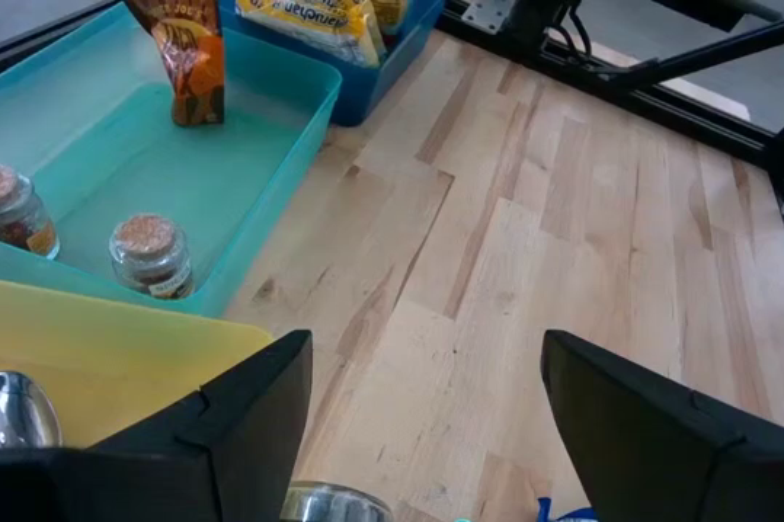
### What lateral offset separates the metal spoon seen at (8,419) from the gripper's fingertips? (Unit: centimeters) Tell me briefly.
It comes to 18.6 cm left.

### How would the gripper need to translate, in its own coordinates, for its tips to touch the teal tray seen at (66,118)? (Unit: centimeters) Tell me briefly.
The teal tray seen at (66,118) is 26.2 cm left, 4.0 cm up and 28.4 cm forward.

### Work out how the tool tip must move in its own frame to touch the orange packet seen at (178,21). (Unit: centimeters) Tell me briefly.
16.8 cm left, 10.9 cm up and 29.2 cm forward in the gripper frame.

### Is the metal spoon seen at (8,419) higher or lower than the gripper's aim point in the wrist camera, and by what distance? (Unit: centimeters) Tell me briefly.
Around 8.4 cm down, I think.

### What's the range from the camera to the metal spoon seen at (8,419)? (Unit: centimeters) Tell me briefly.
The camera is 21.5 cm from the metal spoon seen at (8,419).

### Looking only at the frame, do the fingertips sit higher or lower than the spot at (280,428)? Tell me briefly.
In the frame, the fingertips appear higher than the spot at (280,428).

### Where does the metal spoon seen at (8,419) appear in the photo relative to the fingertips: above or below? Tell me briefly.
The metal spoon seen at (8,419) appears below the fingertips in the photo.

